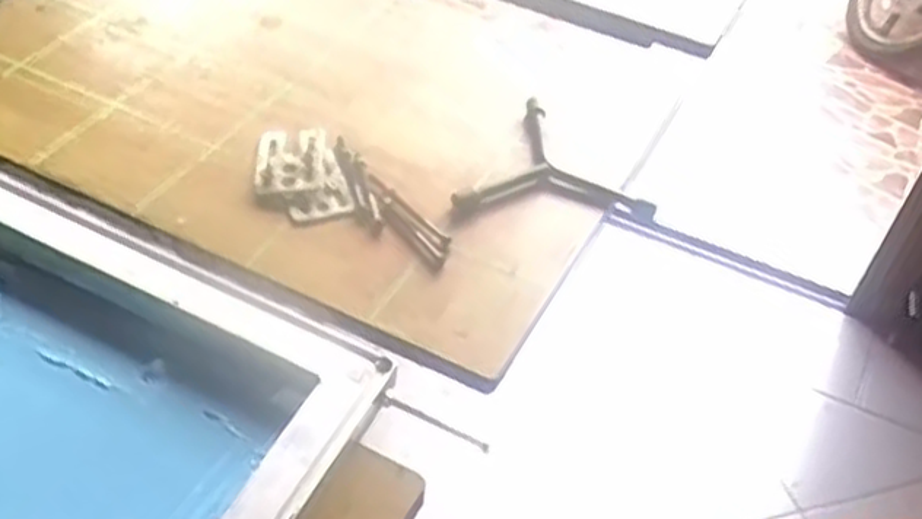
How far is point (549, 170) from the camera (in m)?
0.77
